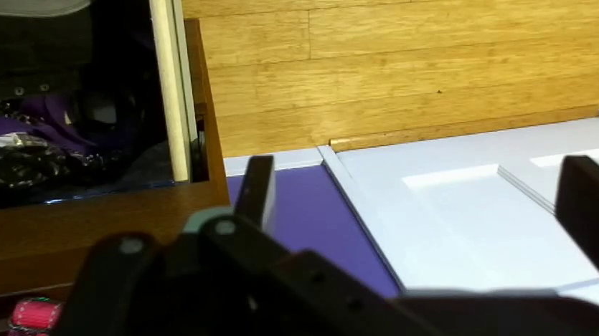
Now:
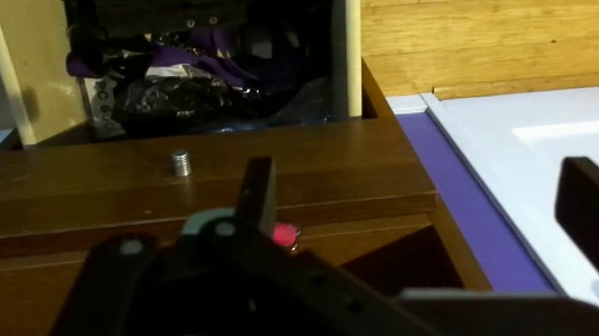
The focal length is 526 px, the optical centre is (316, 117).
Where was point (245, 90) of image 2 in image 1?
[87, 157]
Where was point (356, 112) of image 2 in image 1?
[182, 176]
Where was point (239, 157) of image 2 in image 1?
[37, 233]
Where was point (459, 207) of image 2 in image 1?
[346, 259]
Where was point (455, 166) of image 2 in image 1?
[345, 217]
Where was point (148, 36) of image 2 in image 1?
out of view
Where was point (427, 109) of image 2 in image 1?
[323, 161]
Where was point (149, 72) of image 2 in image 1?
out of view
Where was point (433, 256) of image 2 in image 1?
hidden
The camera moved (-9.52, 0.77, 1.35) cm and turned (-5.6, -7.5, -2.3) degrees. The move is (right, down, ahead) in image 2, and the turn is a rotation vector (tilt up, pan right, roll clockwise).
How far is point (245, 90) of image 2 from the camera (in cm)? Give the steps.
Same point in image 1: (87, 157)
Lens distortion: small
With the camera's turn undone = (87, 157) rotated by (5.6, 7.5, 2.3) degrees = (165, 97)
Shift in x = 165 − 245 = -80 px
Pixels from centre = 165 − 316 = -151 px
Depth = (focal length × move right − pixels from centre × move ahead) / shift = (526 × (-9.52) − (-151) × 1.35) / (-80) = (-5007.52 − (-203.85)) / (-80) = -4803.67 / (-80) = 60.0 cm
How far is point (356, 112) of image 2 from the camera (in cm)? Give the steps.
Same point in image 1: (182, 176)
Lens distortion: small
With the camera's turn undone = (182, 176) rotated by (5.6, 7.5, 2.3) degrees = (253, 120)
Shift in x = 253 − 356 = -103 px
Pixels from centre = 253 − 316 = -63 px
Depth = (focal length × move right − pixels from centre × move ahead) / shift = (526 × (-9.52) − (-63) × 1.35) / (-103) = (-5007.52 − (-85.05)) / (-103) = -4922.47 / (-103) = 47.8 cm
